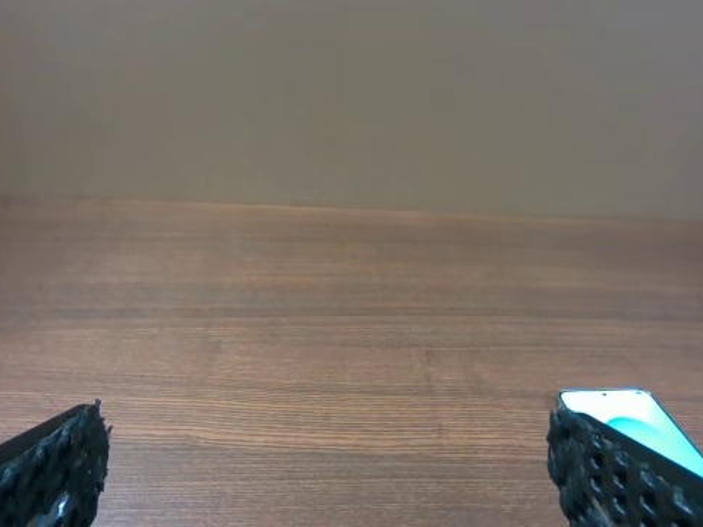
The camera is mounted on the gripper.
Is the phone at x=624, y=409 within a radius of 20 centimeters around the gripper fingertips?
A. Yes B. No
B.
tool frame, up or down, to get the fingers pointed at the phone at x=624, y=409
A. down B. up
A.
